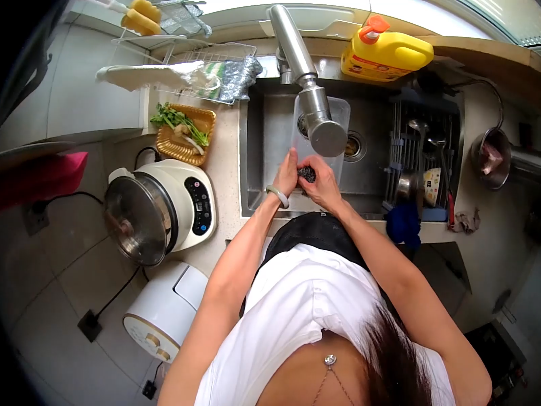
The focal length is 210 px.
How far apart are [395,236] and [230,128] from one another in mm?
550

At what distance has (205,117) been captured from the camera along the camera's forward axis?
1.622 ft

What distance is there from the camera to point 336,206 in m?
0.43

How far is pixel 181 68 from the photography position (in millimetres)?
221

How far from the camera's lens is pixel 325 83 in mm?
1072

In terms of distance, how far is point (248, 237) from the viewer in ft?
1.34

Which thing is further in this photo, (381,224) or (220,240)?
(220,240)

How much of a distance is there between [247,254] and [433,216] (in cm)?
55.2

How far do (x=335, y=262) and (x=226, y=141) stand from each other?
400 millimetres

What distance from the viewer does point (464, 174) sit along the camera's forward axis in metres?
0.44

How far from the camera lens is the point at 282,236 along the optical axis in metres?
0.46

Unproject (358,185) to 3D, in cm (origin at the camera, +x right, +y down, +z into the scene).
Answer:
(31.8, -6.6, 70.9)

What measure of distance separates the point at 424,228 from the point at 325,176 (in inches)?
15.09

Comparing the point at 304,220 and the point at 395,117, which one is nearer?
the point at 304,220

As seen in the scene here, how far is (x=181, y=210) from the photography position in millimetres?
495

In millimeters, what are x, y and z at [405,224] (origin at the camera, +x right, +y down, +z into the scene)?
(382, 59, 500)

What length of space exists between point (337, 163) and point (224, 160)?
29.3 cm

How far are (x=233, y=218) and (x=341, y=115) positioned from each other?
1.305 feet

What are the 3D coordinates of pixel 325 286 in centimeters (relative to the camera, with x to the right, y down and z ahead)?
(8.1, 12.8, 29.2)

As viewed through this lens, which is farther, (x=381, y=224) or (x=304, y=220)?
(x=381, y=224)

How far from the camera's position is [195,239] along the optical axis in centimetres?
56.0
